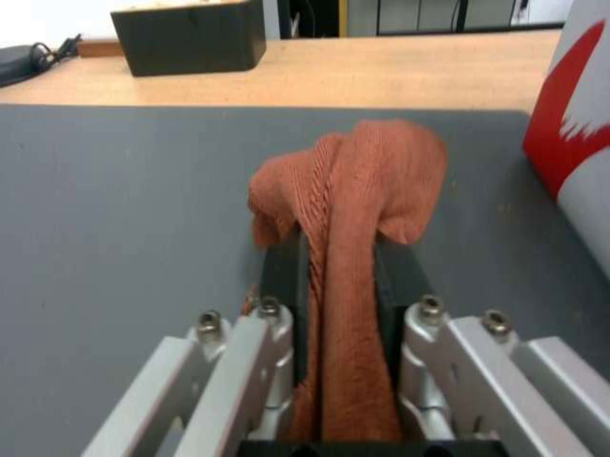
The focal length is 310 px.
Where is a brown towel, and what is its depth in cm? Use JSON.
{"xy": [365, 181], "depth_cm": 12.3}
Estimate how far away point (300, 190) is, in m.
0.13
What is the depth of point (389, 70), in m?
0.45
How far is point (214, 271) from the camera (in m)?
0.23
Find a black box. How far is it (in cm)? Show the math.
Pixel: (197, 37)
Edge pixels: (121, 44), (264, 33)
Span in pixels = √((264 − 121)² + (44 − 33)²) = 143 px
Actual span ≈ 23.2 cm
Distance from the camera = focal length × actual span / span in pixels = 310 × 23.2 / 143 = 50.3 cm
